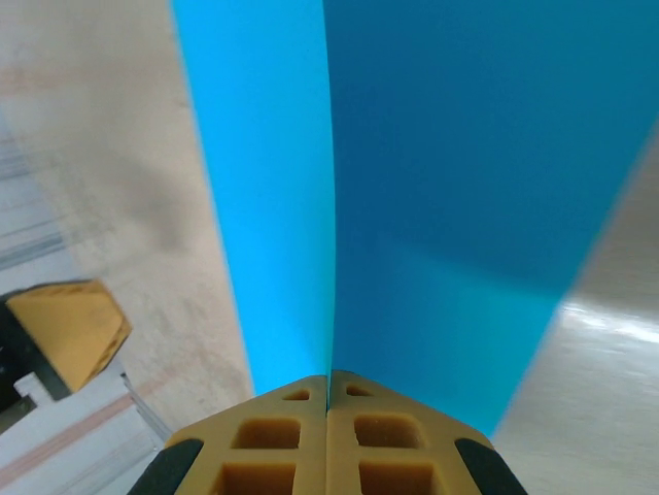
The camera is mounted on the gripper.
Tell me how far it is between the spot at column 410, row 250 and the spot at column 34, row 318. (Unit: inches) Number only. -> 7.6
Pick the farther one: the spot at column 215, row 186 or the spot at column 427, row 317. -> spot at column 215, row 186
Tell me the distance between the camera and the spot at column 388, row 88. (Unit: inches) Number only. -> 4.1
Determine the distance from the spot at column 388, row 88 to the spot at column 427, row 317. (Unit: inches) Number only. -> 2.6
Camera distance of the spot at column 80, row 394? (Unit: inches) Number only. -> 25.8
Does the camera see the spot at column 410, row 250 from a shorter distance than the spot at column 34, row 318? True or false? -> true
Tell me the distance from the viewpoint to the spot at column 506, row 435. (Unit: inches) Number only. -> 4.8
